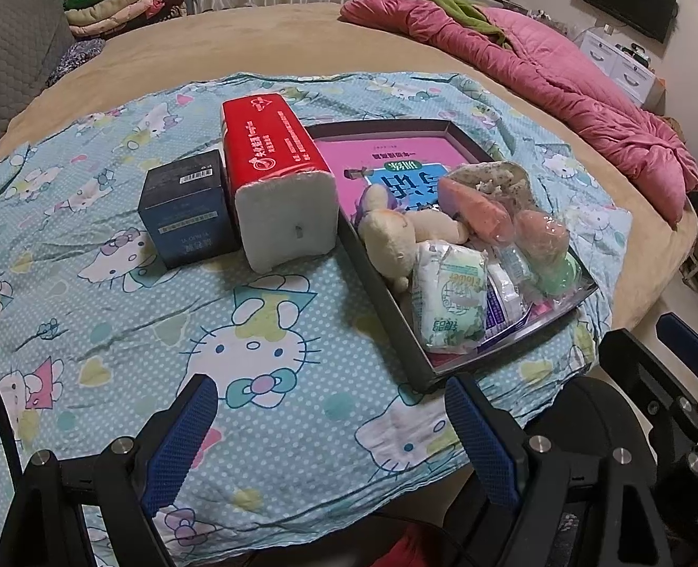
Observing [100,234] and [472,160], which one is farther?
[472,160]

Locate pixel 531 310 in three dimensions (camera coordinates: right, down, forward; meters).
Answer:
(0.162, 0.023, 0.254)

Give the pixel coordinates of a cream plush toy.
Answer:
[392,237]

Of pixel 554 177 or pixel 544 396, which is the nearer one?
pixel 544 396

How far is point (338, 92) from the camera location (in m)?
0.501

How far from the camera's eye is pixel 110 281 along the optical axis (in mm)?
240

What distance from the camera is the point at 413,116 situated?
45.9 cm

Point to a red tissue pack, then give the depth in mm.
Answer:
[279,168], 212 mm

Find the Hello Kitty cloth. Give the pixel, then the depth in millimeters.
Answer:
(116, 342), 206 millimeters

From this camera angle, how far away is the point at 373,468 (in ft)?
0.634

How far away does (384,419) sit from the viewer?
205 millimetres

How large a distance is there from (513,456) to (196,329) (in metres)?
0.230

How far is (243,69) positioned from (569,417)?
76.5 centimetres

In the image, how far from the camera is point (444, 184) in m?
0.287

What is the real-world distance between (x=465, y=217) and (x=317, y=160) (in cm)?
13.2

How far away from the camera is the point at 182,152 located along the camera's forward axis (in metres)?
0.364

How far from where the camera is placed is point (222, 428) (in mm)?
186

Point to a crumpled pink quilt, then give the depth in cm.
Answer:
[563, 89], 56.4 cm

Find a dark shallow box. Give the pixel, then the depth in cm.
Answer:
[392,311], 22.4 cm

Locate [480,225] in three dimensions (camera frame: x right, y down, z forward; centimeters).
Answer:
(10.6, -4.7, 24.4)

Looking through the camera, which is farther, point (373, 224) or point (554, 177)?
point (554, 177)

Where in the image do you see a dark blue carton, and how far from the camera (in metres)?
(187, 213), 0.235 metres

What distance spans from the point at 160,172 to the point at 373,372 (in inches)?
10.00
